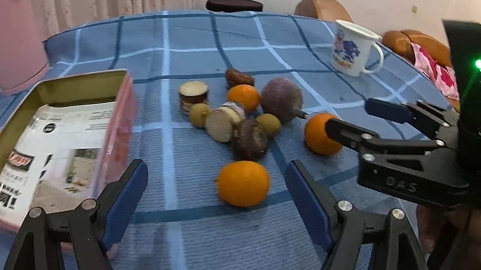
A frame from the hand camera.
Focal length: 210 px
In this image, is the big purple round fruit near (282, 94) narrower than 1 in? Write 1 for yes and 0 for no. 0
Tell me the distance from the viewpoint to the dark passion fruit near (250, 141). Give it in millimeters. approximately 176 mm
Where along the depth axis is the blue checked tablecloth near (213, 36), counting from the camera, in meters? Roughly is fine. approximately 0.42 m
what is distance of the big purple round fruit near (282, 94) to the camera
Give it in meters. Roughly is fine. approximately 0.21 m
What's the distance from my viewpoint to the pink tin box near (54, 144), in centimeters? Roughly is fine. approximately 18 cm
